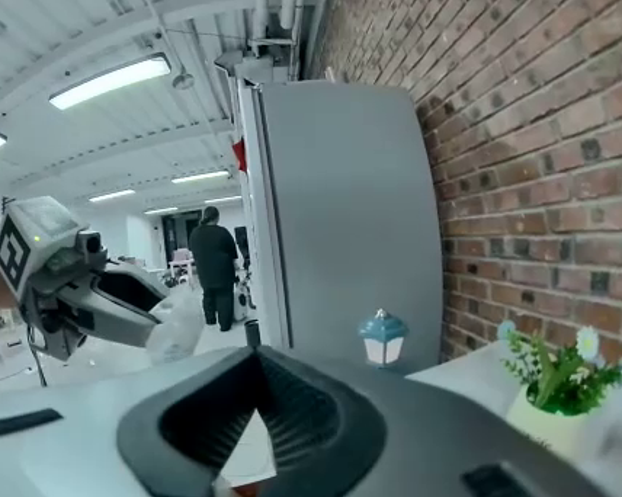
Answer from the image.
1. Find the depth of the person located at (x=215, y=266). I need it in m.
~2.2 metres
2. So how far away from us is the spot at pixel (x=288, y=297) in this picture (m)?
~0.6 metres
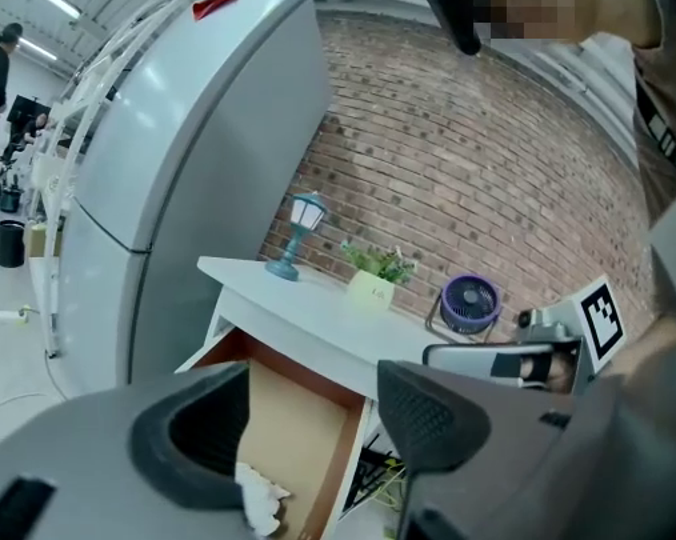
3. Find the depth of the spot at pixel (x=256, y=376). I need it in m.
~0.4 metres
4. So how far away from us is the small lamp located at (x=306, y=218) in this picture (m)?
~0.4 metres
